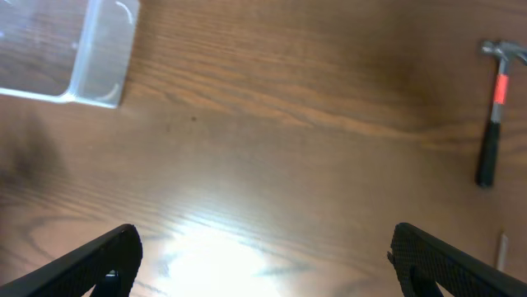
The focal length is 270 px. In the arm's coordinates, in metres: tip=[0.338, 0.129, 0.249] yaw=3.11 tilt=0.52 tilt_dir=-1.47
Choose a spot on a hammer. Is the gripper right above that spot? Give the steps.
Hammer: at (504, 49)
Going straight down, the gripper lands at: (276, 190)
Gap right in the picture ≈ 0.288 m
Gap up in the picture ≈ 0.179 m
Picture right, in the arm's axes = (cos(yaw), sin(yaw)) = (cos(3.11), sin(3.11)) = (-1.000, 0.032)
Picture up, in the arm's axes = (-sin(yaw), cos(yaw)) = (-0.032, -1.000)
Move = gap right × picture right + gap up × picture up = 0.288 × (-1.000, 0.032) + 0.179 × (-0.032, -1.000) = (-0.294, -0.170) m
Target = tip + move = (0.338, 0.129) + (-0.294, -0.170) = (0.044, -0.041) m
Length of the move = √((-0.294)² + (-0.170)²) = 0.340 m
Lined up (within 0.02 m)? 0.340 ≥ 0.02, so no
